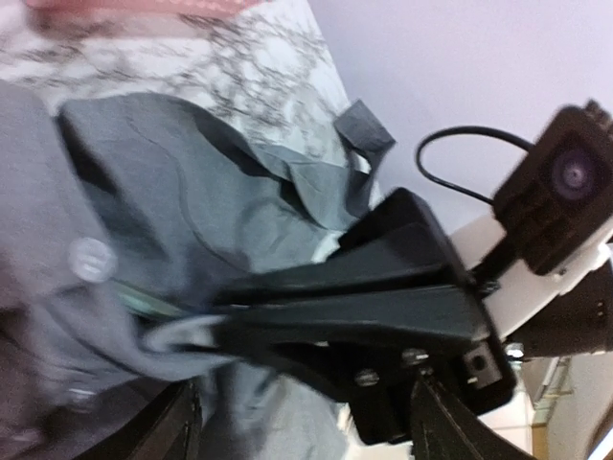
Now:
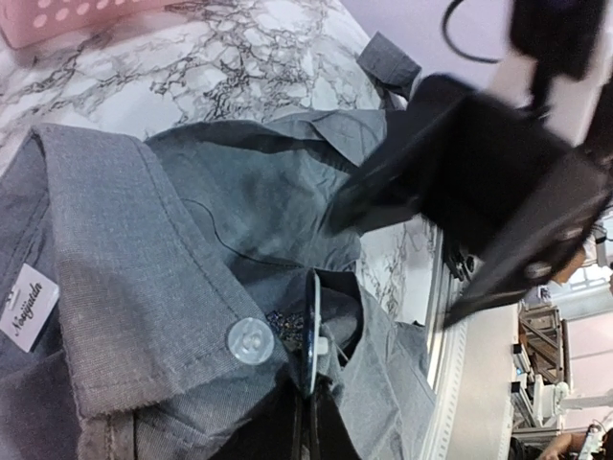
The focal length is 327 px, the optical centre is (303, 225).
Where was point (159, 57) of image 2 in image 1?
[160, 66]
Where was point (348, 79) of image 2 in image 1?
[318, 132]
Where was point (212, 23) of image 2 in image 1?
[215, 45]
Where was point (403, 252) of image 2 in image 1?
hidden
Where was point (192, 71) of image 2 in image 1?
[187, 89]
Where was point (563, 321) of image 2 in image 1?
hidden
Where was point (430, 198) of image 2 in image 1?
moved
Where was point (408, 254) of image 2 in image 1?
hidden
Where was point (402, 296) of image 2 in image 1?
hidden
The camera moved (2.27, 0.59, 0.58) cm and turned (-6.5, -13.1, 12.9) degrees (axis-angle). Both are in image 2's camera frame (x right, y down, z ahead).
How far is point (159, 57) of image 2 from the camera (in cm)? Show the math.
In image 1: (160, 66)
Lens distortion: too large to triangulate
Estimated depth ≈ 19.4 cm
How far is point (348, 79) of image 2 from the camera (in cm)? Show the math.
In image 1: (318, 132)
Lens distortion: too large to triangulate
Estimated depth ≈ 37.8 cm
